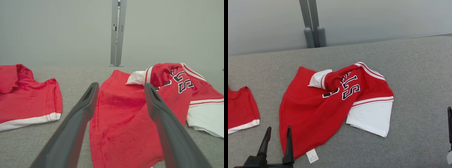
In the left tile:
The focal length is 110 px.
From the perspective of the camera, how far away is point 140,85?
33.4 cm

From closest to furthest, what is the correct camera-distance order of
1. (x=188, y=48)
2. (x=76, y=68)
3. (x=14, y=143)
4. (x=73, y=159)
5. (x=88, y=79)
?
(x=73, y=159)
(x=14, y=143)
(x=88, y=79)
(x=76, y=68)
(x=188, y=48)

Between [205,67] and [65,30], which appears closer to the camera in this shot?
[65,30]

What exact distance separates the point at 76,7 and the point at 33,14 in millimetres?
236

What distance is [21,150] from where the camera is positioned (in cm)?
19.0

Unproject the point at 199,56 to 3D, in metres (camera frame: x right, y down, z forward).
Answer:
(0.696, -0.217, 0.844)

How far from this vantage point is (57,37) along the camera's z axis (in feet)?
2.270

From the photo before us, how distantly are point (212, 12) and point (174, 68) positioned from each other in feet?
2.432

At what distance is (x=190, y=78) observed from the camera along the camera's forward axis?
12.17 inches

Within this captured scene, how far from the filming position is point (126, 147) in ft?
0.628

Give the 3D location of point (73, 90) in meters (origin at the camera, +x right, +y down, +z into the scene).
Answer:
(-0.104, 0.018, 0.317)

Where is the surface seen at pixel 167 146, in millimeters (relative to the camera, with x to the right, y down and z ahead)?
(31, 34, 61)

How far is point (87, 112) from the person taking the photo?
81 mm

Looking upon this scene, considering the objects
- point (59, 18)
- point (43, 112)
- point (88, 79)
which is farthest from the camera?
point (59, 18)

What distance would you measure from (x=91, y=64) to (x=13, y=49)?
48.3 centimetres

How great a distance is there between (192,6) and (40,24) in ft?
3.021

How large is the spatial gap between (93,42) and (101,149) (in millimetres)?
662

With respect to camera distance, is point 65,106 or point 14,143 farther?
point 65,106

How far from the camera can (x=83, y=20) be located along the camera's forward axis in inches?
25.73

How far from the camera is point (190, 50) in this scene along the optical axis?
2.660 feet

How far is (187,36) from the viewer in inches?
29.57

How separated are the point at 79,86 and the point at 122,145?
203 millimetres
